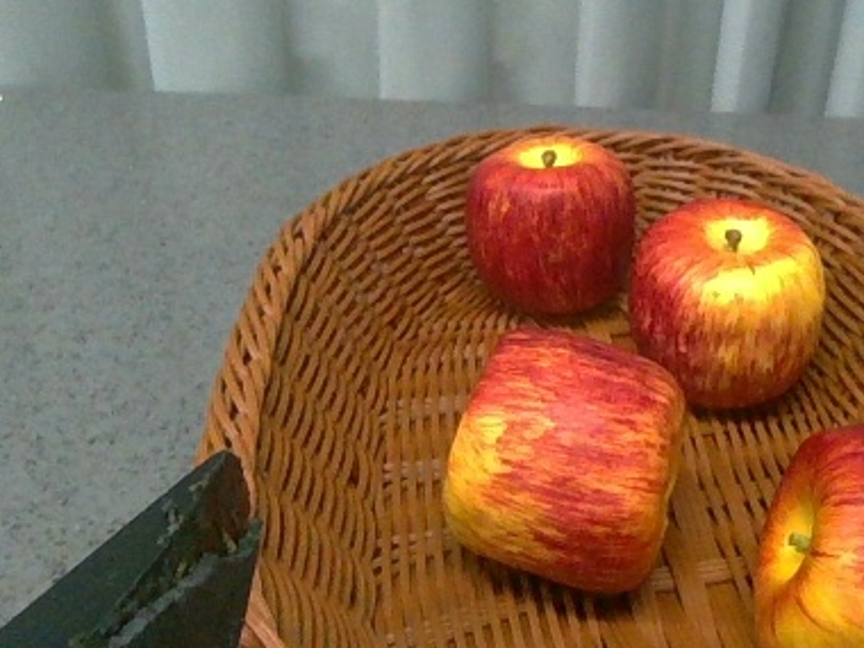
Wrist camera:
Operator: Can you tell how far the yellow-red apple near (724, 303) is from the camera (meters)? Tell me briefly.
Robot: Somewhere near 0.298m.
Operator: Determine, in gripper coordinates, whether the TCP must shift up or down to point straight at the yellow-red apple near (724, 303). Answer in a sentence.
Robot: It's down in the gripper's frame.
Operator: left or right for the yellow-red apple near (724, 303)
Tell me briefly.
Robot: Right.
